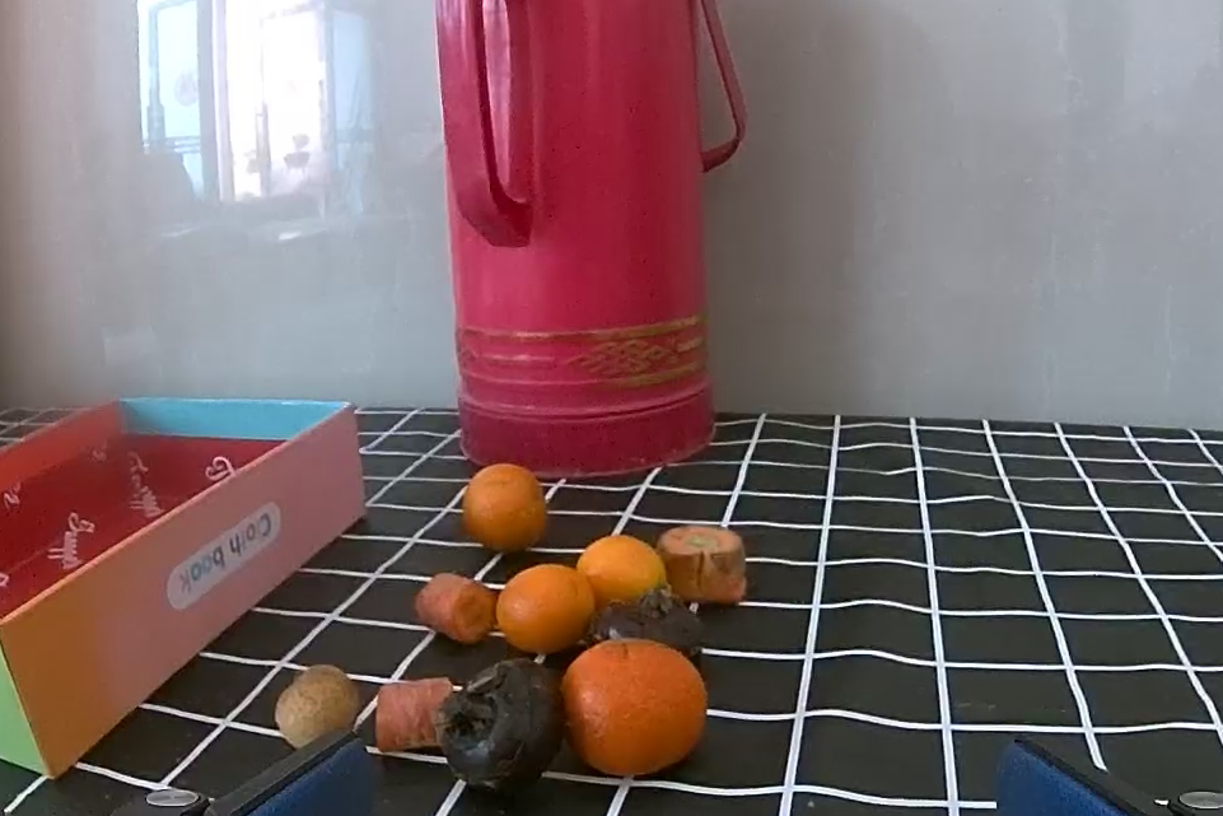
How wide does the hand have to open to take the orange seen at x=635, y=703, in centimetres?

Roughly 3.9 cm.

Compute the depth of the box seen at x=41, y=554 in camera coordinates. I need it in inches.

Roughly 15.9 in.

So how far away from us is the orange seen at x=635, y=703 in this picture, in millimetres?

Roughly 255 mm.

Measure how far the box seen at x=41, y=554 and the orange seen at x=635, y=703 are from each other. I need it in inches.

Roughly 13.7 in.

